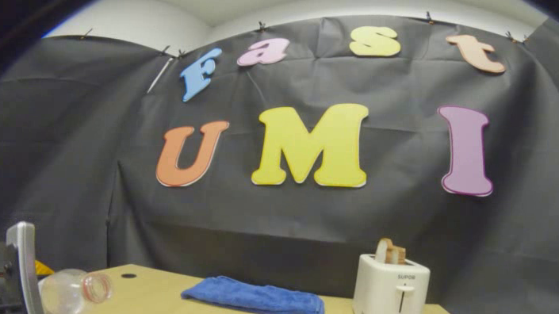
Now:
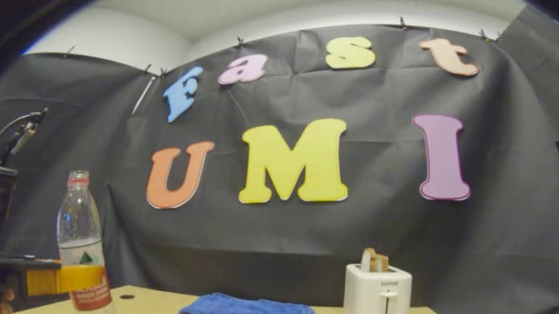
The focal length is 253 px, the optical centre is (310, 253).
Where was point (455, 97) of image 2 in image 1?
[482, 93]
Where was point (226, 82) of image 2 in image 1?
[245, 64]
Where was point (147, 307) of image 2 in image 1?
[148, 287]
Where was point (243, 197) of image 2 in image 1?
[256, 178]
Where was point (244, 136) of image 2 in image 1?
[261, 117]
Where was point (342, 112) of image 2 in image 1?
[365, 98]
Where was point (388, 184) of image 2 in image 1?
[409, 174]
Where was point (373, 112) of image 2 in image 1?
[396, 101]
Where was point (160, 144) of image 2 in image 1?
[174, 123]
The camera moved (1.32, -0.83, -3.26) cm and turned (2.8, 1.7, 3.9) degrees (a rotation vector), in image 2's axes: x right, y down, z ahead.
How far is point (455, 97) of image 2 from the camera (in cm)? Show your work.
Match in image 1: (482, 93)
Lens distortion: too large to triangulate
Estimated depth ≈ 56.2 cm
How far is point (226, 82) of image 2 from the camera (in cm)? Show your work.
Match in image 1: (245, 64)
Lens distortion: too large to triangulate
Estimated depth ≈ 81.2 cm
